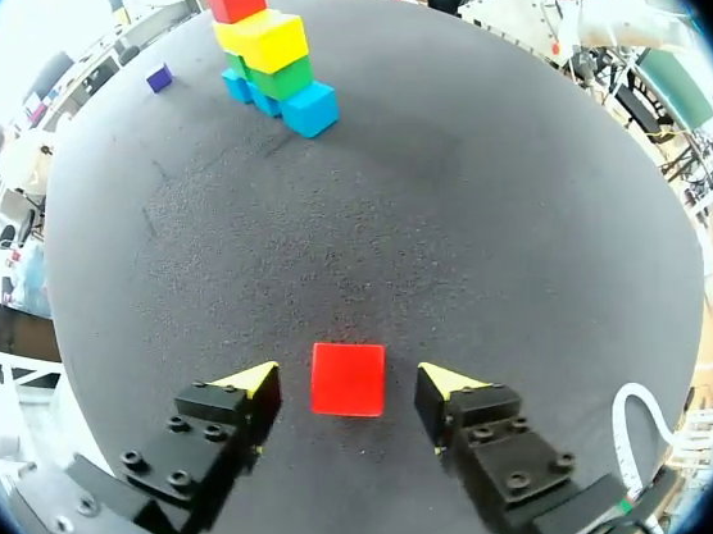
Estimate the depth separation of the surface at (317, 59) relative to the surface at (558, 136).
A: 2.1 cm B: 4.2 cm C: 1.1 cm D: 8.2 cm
B: 4.2 cm
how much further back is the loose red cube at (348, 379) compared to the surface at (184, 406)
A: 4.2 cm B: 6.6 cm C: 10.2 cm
A: 4.2 cm
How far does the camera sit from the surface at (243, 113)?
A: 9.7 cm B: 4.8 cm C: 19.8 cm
C: 19.8 cm
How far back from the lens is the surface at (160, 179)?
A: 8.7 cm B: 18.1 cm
B: 18.1 cm
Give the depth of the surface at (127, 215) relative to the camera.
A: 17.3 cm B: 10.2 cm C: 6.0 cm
A: 17.3 cm
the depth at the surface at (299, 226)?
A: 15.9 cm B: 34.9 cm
A: 15.9 cm
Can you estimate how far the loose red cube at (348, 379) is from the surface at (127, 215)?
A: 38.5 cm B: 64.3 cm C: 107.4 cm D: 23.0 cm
D: 23.0 cm
